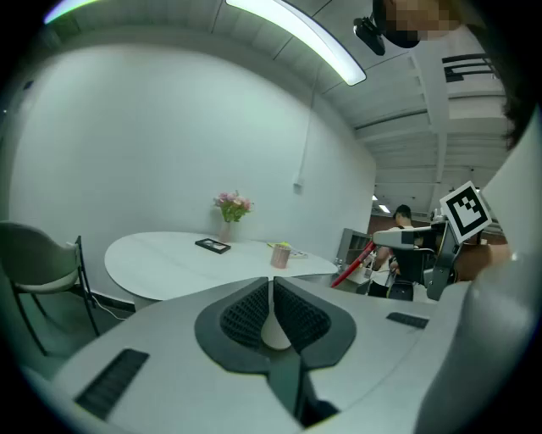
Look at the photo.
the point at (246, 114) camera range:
0.85 m.
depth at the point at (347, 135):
1.55 m.
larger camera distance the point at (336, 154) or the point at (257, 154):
The point at (336, 154).
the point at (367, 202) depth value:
2.08 m.
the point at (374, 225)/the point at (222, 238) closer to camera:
The point at (222, 238).
